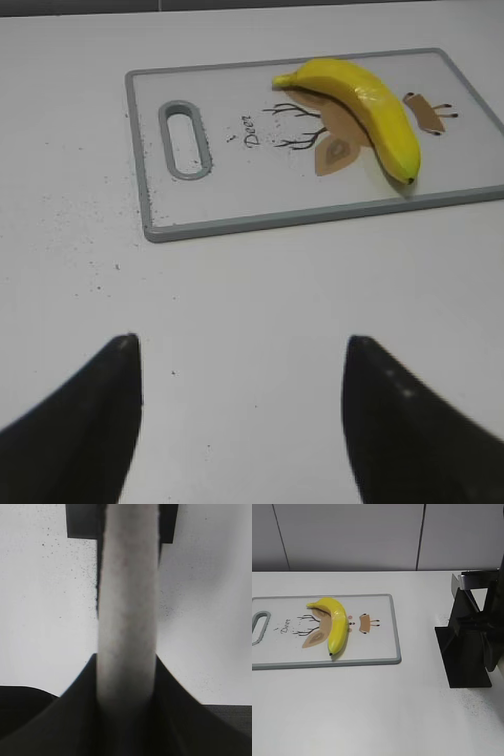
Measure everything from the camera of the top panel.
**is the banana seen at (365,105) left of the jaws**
no

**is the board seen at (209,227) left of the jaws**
yes

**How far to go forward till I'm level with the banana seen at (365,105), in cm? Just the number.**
38.4

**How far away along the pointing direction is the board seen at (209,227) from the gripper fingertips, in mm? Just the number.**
290

